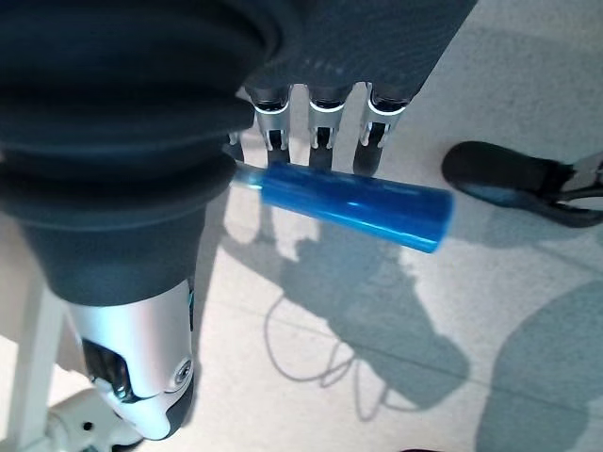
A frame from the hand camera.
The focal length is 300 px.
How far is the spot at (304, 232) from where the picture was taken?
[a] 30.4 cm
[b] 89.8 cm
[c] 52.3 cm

[c] 52.3 cm

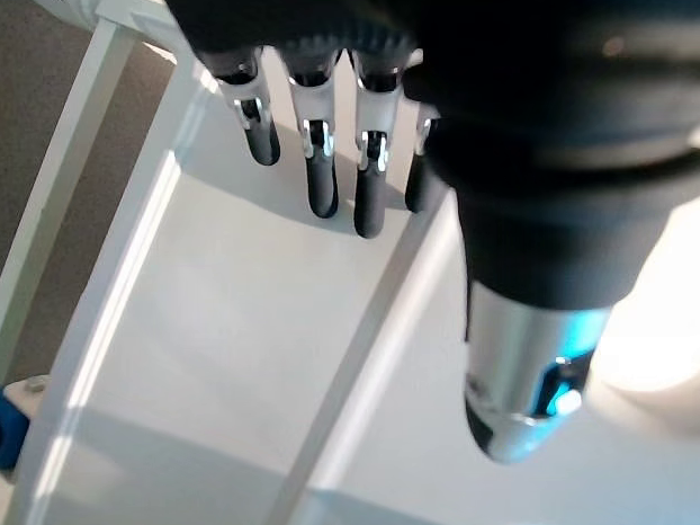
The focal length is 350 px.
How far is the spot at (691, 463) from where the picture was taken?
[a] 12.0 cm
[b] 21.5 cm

[a] 12.0 cm

